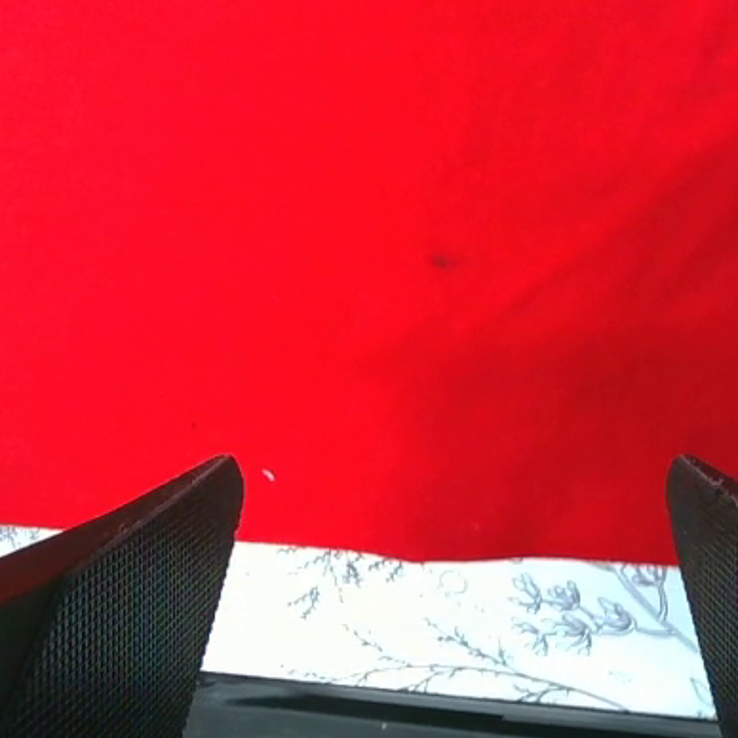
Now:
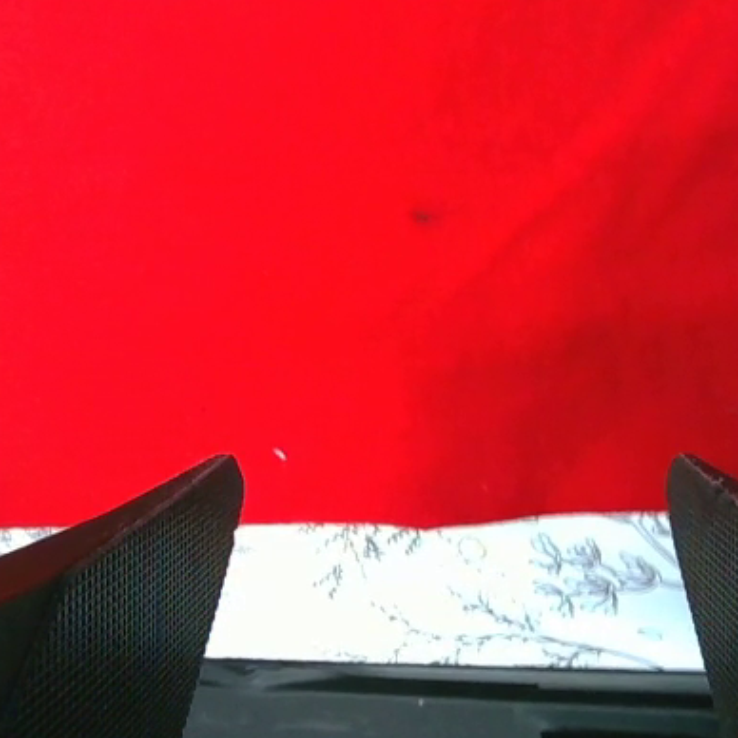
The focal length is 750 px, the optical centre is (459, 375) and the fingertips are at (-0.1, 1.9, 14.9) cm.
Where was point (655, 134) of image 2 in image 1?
[676, 209]
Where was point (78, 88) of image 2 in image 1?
[91, 92]
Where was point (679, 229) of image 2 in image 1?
[691, 299]
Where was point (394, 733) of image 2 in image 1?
out of view
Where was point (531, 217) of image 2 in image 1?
[547, 274]
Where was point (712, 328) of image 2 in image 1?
[712, 393]
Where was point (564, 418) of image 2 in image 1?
[560, 466]
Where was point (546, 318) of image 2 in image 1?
[553, 369]
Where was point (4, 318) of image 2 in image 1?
out of view
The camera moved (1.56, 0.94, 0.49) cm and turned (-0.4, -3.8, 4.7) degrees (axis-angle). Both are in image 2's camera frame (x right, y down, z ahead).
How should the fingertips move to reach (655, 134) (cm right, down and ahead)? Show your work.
In image 1: (676, 209)
Lens distortion: small
Corrected for the turn = (676, 209) rotated by (0.4, 3.8, -4.7) degrees = (716, 180)
Shift in x = 716 - 655 = 61 px
Pixels from centre = 716 - 459 = 257 px
Depth = (focal length * move right - pixels from centre * move ahead) / shift = (750 * 1.56 - 257 * 0.49) / 61 = (1170 - 125.93) / 61 = 1044.07 / 61 = 17.1 cm
Right of the camera = (x - centre x) * depth / focal length = (655 - 459) * 17.1 / 750 = 4.5 cm
Down from the camera = (y - centre y) * depth / focal length = (134 - 375) * 17.1 / 750 = -5.5 cm
Offset = (right, down, depth) - fingertips = (4.5, -5.5, 17.1) - (-0.1, 1.9, 14.9) = (4.6, -7.4, 2.2) cm
Would closing now pinch that exact spot? no
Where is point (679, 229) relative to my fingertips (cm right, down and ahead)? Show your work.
In image 1: (691, 299)
Lens distortion: small
Corrected for the turn = (691, 299) rotated by (0.4, 3.8, -4.7) degrees = (739, 271)
Shift in x = 739 - 679 = 60 px
Pixels from centre = 739 - 459 = 280 px
Depth = (focal length * move right - pixels from centre * move ahead) / shift = (750 * 1.56 - 280 * 0.49) / 60 = (1170 - 137.2) / 60 = 1032.8 / 60 = 17.2 cm
Right of the camera = (x - centre x) * depth / focal length = (679 - 459) * 17.2 / 750 = 5.0 cm
Down from the camera = (y - centre y) * depth / focal length = (229 - 375) * 17.2 / 750 = -3.3 cm
Offset = (right, down, depth) - fingertips = (5.0, -3.3, 17.2) - (-0.1, 1.9, 14.9) = (5.1, -5.2, 2.3) cm
Would closing now pinch that exact spot? no
